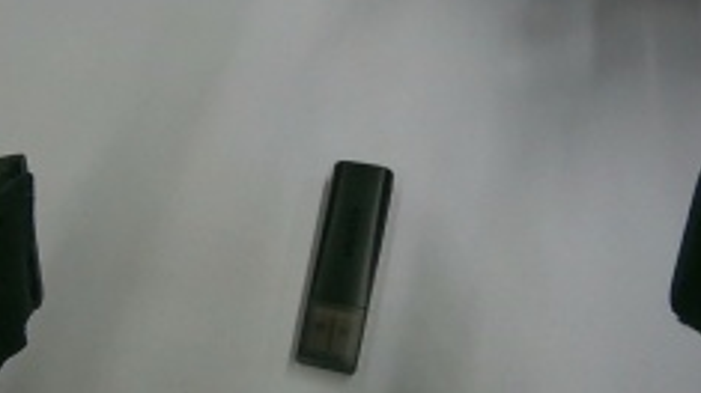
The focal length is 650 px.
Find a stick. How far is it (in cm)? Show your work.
Position in the image: (347, 263)
Edges: (323, 366), (364, 165)
Size in pixels = √((364 − 323)² + (366 − 165)²) = 205 px
True size ≈ 6.0 cm
Depth = focal length × true size ÷ size in pixels = 650 × 6.0 ÷ 205 = 19.0 cm
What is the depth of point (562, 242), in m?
0.191
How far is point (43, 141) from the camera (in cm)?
21.6
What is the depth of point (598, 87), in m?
0.224
